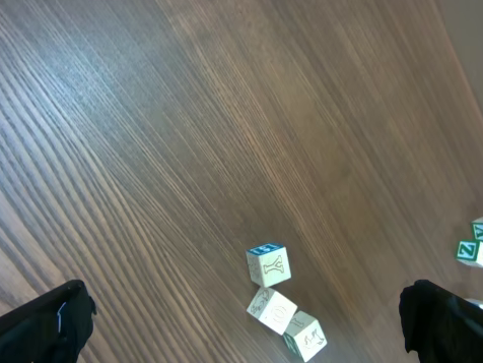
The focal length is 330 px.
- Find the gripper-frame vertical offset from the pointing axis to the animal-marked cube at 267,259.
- down 0.123 metres
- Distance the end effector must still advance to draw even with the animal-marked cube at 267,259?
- 0.166 metres
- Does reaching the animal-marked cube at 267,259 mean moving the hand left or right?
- right
